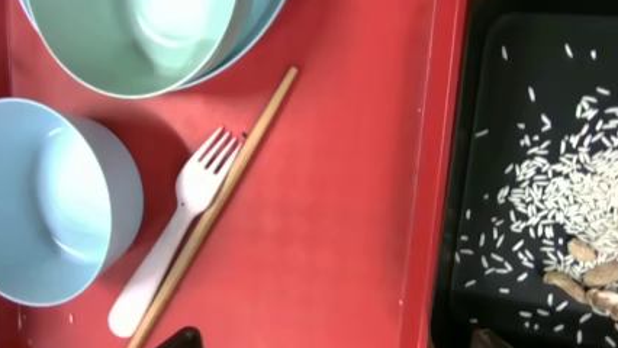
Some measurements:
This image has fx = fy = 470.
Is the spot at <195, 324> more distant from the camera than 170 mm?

Yes

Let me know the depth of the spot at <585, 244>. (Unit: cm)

About 22.8 cm

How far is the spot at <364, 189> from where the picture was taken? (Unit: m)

About 0.259 m

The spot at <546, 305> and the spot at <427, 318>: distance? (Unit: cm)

About 7.2 cm

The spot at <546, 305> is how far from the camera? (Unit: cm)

About 24.0 cm

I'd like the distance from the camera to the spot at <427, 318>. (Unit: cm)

About 22.0 cm

